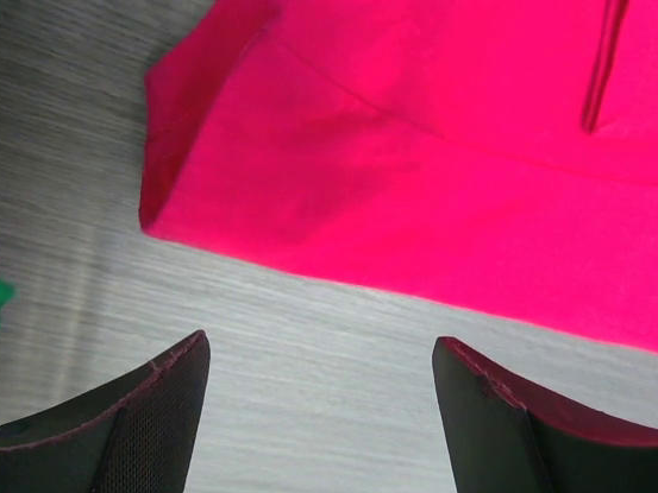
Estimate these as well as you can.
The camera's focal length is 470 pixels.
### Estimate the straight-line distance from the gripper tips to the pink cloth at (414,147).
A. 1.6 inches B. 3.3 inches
B

